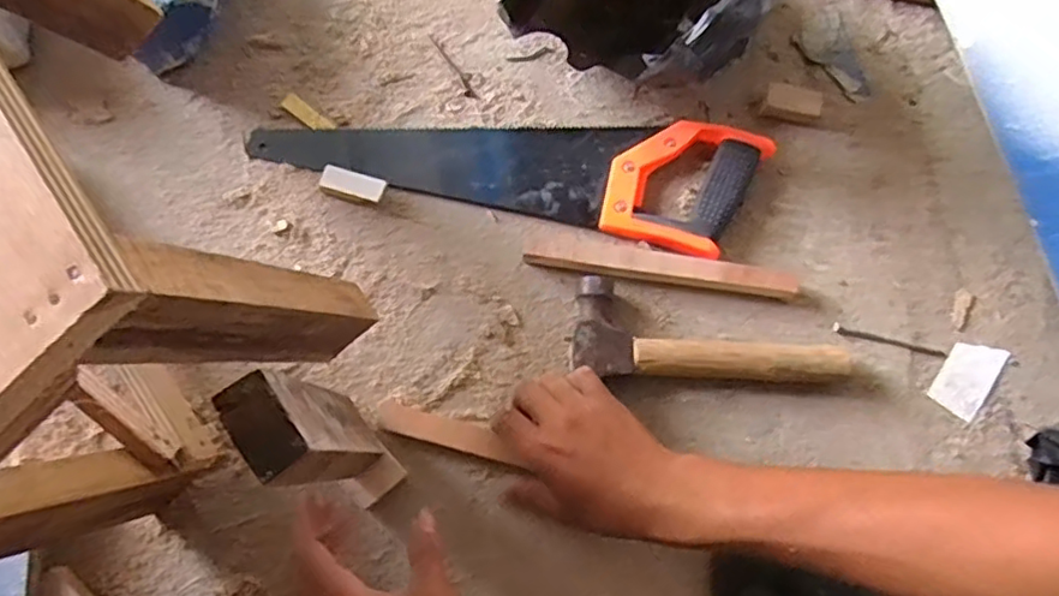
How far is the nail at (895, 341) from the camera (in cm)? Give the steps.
Edge pixels: (831, 327), (946, 357)
True size ≈ 9.7 cm
Size in the image = √((946 - 831)² + (357 - 327)²) = 119 px
Focal length ≈ 690 px
Depth = focal length × true size / size in the image = 690 × 9.7 / 119 = 56.2 cm
